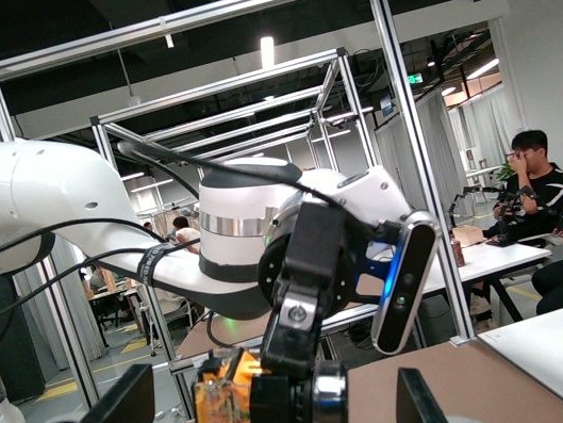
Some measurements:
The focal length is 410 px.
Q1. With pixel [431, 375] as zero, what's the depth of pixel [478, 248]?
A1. by 132.9 centimeters

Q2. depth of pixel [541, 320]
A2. Approximately 125.0 centimeters.

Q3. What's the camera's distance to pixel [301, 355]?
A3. 26.2 centimeters from the camera.

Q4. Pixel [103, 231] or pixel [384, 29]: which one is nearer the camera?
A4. pixel [103, 231]

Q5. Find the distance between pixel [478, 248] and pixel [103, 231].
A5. I get 242.7 centimeters.

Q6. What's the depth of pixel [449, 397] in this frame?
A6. Roughly 98.1 centimeters from the viewpoint.

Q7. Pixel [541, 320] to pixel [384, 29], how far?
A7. About 103.5 centimeters, straight-line.

